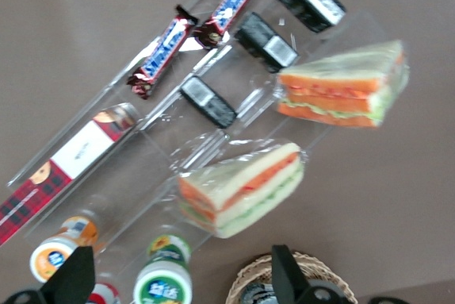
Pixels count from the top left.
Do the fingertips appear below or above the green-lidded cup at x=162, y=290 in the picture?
above

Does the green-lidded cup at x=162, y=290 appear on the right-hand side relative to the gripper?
no

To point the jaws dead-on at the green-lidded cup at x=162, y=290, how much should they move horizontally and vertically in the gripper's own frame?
3.2 cm left / 10.4 cm down

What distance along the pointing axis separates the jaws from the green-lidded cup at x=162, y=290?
12.4 cm

